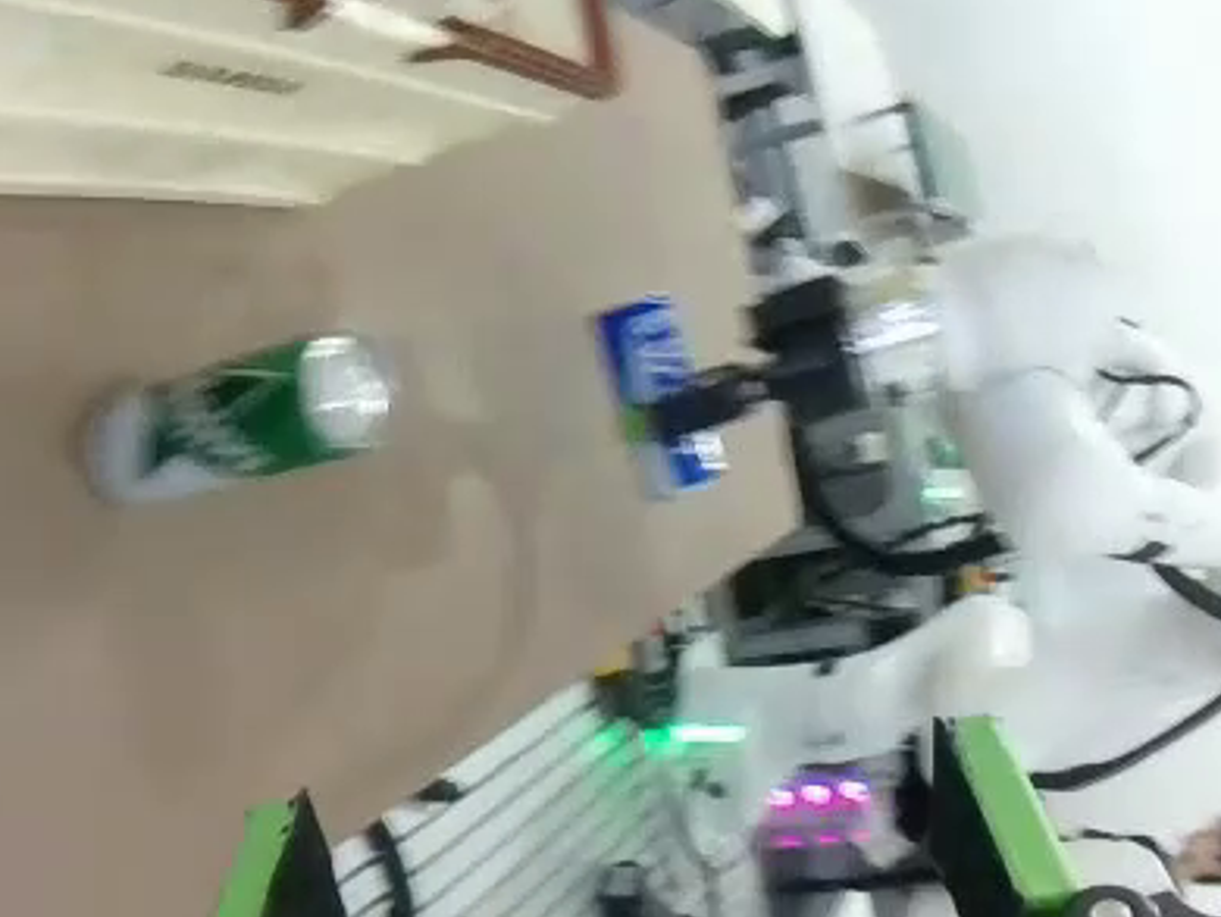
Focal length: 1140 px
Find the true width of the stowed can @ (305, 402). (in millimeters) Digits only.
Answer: 46
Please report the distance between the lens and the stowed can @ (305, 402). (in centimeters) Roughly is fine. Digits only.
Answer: 42
